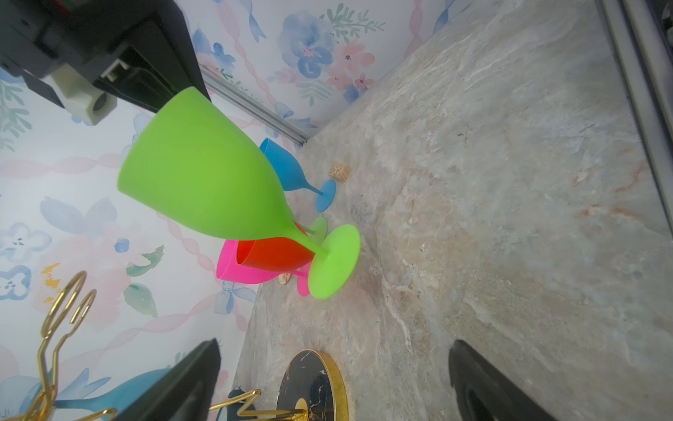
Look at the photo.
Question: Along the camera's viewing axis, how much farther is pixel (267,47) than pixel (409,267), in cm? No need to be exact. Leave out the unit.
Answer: 30

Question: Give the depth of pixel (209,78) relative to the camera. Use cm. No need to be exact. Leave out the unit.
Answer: 71

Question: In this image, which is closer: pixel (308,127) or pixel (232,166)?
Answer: pixel (232,166)

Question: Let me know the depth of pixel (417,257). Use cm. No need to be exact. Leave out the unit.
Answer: 30

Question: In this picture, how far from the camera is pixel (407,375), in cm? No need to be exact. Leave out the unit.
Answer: 26

